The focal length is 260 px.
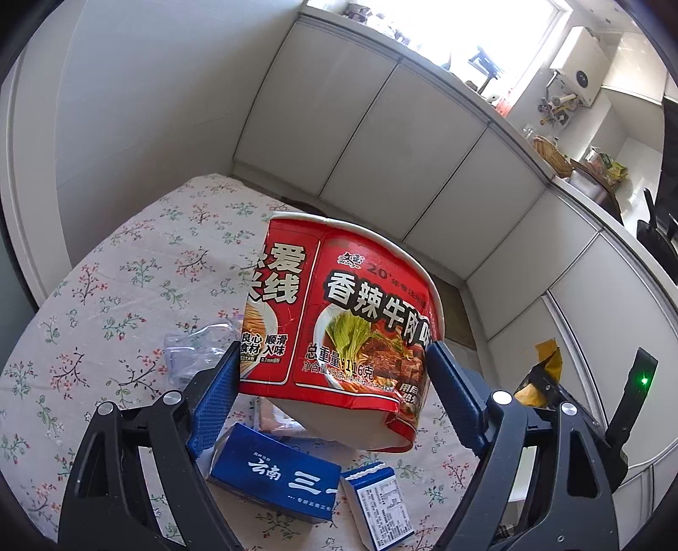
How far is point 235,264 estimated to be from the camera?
33.5 cm

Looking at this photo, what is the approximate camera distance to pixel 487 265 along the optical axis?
3.530ft

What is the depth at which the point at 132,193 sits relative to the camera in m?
0.426

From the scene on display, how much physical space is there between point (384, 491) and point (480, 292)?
1.049 meters

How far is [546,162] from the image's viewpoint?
815 millimetres

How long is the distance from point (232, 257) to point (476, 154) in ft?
3.060

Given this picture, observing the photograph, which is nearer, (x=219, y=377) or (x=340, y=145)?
(x=219, y=377)

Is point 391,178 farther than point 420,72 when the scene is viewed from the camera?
Yes

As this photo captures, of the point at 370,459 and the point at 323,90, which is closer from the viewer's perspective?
the point at 370,459

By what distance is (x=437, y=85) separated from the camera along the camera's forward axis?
679 mm

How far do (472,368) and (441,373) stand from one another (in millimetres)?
978

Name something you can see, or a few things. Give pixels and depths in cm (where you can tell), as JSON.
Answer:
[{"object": "red paper instant-noodle bowl", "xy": [339, 335], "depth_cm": 9.2}, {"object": "crushed clear plastic bottle", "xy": [195, 352]}, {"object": "floral cloth", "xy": [106, 305]}, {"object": "small blue-and-white drink carton", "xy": [382, 505]}, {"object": "dark blue cardboard box", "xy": [276, 479], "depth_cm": 15.7}]

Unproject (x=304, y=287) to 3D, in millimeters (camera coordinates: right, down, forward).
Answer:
(-13, 4, 99)

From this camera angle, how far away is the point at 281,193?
41.01 inches

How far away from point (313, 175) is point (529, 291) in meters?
0.943

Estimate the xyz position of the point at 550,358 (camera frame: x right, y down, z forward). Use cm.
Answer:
(22.5, 8.6, 20.0)

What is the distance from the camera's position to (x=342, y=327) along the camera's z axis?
0.308 feet

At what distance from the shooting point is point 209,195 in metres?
0.414
